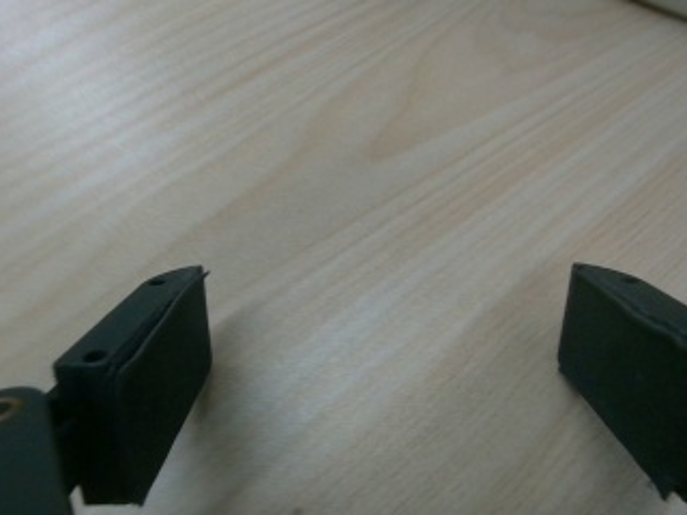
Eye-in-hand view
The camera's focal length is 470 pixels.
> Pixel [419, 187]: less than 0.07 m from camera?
No
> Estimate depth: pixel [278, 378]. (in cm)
Roughly 10.7 cm
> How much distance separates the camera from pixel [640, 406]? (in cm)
Roughly 7.2 cm
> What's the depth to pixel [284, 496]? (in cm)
Roughly 9.6 cm
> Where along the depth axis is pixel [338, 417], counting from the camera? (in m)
Roughly 0.103 m
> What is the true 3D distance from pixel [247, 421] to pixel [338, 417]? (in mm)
Roughly 20 mm
